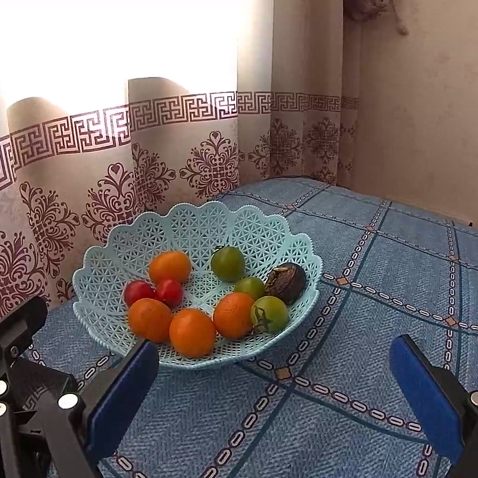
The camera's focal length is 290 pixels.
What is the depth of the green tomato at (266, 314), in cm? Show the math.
True size: about 2.8 cm
Edge pixels: (250, 316), (288, 313)
Size in the image = sqrt((288 - 250)^2 + (316 - 313)^2) = 38 px
Distance = focal length * true size / size in the image = 290 * 2.8 / 38 = 21.4 cm
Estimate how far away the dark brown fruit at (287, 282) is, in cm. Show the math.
True size: about 3.2 cm
Edge pixels: (269, 273), (303, 290)
Size in the image = sqrt((303 - 269)^2 + (290 - 273)^2) = 38 px
Distance = focal length * true size / size in the image = 290 * 3.2 / 38 = 24.4 cm
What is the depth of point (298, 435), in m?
0.166
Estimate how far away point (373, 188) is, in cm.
122.5
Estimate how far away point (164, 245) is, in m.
0.310
